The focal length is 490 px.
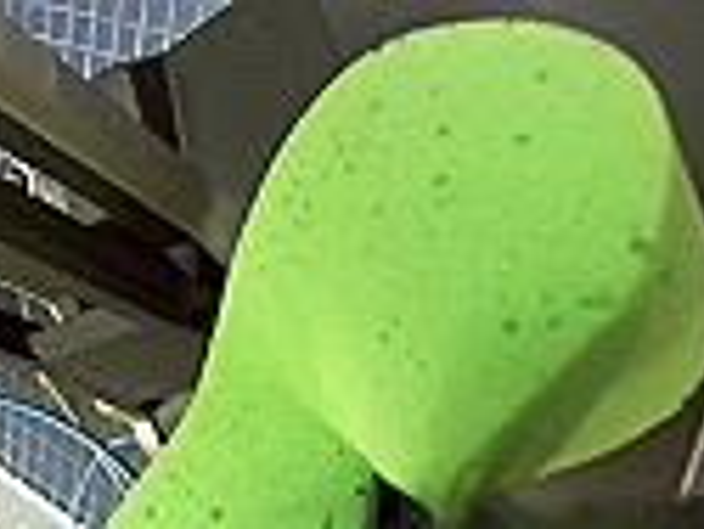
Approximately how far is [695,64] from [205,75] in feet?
1.253

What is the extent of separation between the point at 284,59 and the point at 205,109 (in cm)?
9.4

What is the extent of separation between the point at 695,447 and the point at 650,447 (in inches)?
0.84

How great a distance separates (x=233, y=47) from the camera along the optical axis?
0.449 meters

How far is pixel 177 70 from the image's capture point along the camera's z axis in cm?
48.1

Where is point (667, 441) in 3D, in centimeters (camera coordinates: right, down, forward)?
(17.2, 9.7, 27.5)

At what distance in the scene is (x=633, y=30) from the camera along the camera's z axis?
0.927 feet

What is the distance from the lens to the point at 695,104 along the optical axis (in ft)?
0.886

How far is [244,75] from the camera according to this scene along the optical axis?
0.437 metres

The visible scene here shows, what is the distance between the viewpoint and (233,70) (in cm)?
44.5

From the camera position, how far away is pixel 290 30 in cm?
41.6

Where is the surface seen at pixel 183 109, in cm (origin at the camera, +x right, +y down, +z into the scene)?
(-16.4, -15.0, 47.1)

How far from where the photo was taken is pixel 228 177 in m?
0.438
